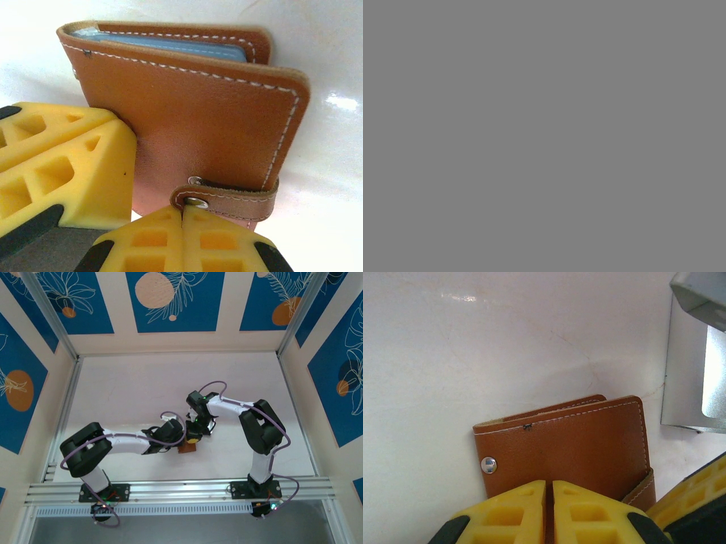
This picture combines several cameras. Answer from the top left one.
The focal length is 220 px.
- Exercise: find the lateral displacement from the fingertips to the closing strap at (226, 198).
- 1.5 centimeters to the right
